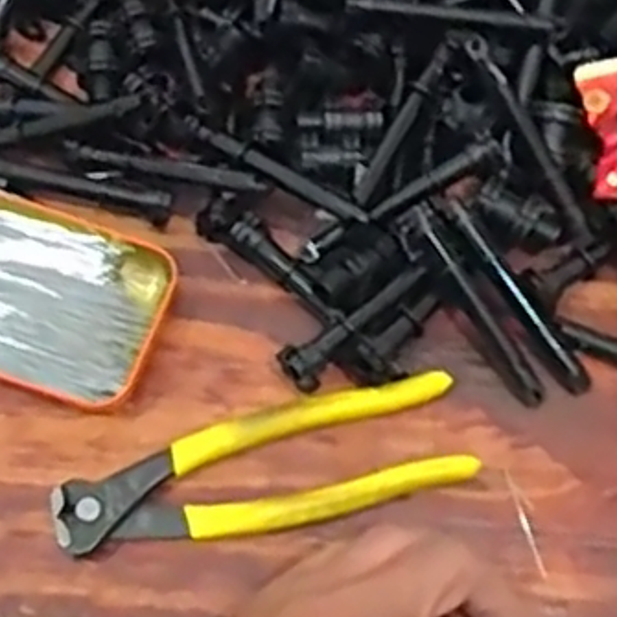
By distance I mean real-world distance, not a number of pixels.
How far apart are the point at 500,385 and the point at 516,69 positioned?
142mm

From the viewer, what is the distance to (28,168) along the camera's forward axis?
1.606 feet

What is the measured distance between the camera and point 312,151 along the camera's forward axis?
1.603 feet

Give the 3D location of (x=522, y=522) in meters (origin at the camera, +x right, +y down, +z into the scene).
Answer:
(0.084, 0.085, 0.444)

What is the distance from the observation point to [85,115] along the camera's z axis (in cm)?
48.8

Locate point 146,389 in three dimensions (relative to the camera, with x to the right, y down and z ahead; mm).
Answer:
(-69, 34, 462)

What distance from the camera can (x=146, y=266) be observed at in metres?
0.481

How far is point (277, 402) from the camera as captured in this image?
0.460m

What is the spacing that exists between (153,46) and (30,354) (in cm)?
15.7

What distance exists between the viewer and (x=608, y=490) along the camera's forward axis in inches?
17.82

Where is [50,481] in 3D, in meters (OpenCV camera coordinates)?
(-0.106, 0.071, 0.448)

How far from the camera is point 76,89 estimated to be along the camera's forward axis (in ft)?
1.741

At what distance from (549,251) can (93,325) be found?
20.0 centimetres

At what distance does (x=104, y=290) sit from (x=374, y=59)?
16.0cm

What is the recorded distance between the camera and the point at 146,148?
497 millimetres

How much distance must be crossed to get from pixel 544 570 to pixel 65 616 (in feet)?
0.620

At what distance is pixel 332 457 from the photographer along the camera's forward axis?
1.502 feet

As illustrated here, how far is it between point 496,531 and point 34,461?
0.191 m
